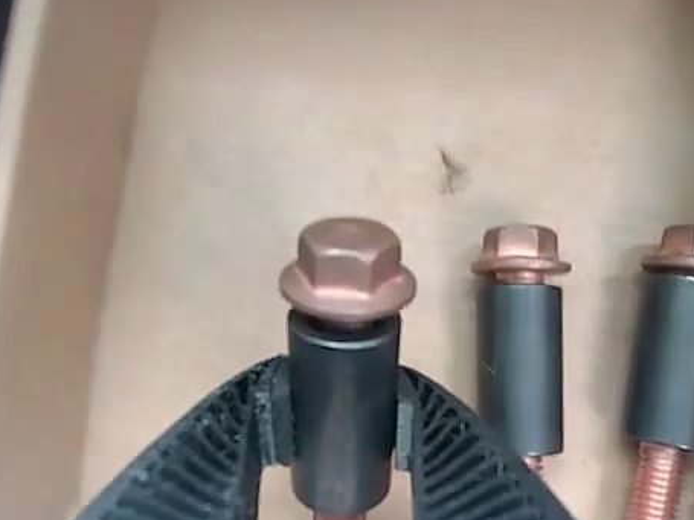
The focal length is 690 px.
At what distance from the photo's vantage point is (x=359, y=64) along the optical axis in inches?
6.85

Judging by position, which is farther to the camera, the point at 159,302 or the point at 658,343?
the point at 159,302

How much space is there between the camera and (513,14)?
17.1cm

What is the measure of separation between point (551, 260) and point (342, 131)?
6.0 cm

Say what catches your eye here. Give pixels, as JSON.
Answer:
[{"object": "open cardboard box", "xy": [98, 226]}]

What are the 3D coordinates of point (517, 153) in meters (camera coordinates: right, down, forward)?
(0.041, -0.026, 0.167)

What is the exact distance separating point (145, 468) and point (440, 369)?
82mm

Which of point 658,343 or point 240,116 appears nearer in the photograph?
point 658,343

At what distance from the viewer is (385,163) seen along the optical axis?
0.170 metres

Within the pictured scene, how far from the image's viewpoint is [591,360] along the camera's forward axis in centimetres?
15.9

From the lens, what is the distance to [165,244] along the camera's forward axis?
173 millimetres

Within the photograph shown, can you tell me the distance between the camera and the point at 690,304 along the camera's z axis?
145mm

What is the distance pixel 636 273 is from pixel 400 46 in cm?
7.9

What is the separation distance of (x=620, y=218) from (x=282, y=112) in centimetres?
8.5

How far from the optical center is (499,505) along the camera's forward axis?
0.304ft

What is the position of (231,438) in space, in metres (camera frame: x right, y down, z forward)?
(-0.018, 0.028, 0.107)

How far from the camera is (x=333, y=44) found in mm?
175
